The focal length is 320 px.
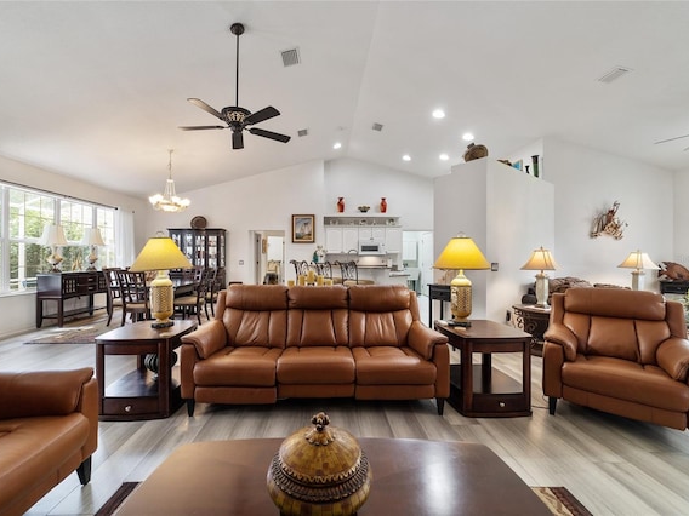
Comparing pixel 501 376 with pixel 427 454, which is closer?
pixel 427 454

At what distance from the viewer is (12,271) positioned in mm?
4977

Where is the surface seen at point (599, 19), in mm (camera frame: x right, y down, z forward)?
(2406, -2254, 3131)

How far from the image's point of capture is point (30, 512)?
148 centimetres

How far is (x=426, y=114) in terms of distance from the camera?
5540mm

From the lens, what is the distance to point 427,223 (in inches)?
356

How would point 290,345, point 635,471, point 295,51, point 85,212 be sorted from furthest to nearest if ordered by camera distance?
point 85,212 > point 295,51 > point 290,345 > point 635,471

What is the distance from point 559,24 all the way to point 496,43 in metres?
0.58

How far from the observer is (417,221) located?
29.6 ft

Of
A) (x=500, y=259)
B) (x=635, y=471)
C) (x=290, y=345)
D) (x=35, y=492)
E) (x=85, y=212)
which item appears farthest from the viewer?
(x=85, y=212)

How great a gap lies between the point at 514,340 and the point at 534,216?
10.6ft

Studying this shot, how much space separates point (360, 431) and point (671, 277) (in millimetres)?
6775

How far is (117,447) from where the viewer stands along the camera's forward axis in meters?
2.04

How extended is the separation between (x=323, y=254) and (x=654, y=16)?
21.8 ft

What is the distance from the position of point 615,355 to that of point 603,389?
49 centimetres

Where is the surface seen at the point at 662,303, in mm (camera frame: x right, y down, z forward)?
(2533, 364, 2663)

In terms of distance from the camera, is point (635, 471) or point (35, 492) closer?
point (35, 492)

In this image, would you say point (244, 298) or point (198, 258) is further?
point (198, 258)

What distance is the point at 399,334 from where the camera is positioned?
3.06 meters

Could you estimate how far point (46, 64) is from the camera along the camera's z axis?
3077mm

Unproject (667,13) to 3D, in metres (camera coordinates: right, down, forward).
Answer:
(2.91, -2.20, 3.01)

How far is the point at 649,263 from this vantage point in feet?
15.6

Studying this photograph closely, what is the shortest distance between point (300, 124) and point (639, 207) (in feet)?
21.1
